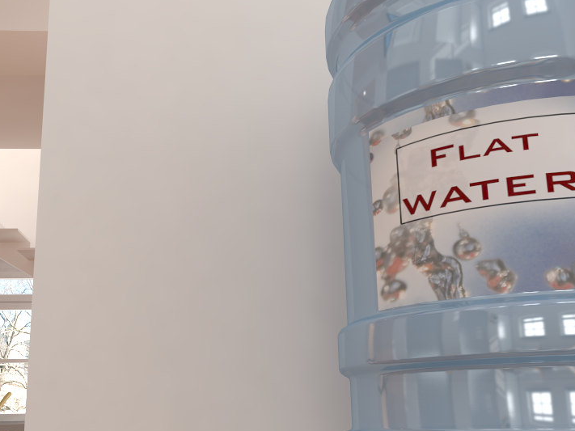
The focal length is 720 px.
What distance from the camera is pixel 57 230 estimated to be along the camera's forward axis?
939 millimetres

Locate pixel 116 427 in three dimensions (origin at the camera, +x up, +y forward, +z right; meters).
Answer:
(-0.27, 0.88, -0.21)

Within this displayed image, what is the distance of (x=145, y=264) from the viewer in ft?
3.08

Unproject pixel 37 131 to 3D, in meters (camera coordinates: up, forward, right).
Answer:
(0.71, 5.95, -2.10)

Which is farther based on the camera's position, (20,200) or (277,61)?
(20,200)

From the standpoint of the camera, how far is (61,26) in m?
1.02

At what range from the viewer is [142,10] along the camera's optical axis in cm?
104

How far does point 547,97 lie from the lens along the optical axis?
58 centimetres

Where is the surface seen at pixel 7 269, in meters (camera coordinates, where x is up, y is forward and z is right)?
(-0.58, 7.55, -3.01)

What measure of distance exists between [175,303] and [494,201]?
489 mm

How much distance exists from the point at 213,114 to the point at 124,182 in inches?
6.2

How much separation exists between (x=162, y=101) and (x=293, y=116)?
0.19m

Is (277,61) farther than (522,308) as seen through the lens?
Yes

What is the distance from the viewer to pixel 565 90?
58cm

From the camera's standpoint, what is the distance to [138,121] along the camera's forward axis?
991 mm

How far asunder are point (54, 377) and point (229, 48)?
513 mm

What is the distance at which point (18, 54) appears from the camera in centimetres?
390

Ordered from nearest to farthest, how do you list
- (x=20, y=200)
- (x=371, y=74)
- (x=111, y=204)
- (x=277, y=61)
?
(x=371, y=74)
(x=111, y=204)
(x=277, y=61)
(x=20, y=200)

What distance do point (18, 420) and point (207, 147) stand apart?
703 centimetres

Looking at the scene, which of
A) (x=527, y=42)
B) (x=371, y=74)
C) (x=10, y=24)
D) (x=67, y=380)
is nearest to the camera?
(x=527, y=42)

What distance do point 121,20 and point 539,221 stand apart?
0.70m

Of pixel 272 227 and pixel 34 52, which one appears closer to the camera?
pixel 272 227

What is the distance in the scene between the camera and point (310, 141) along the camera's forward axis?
3.31ft
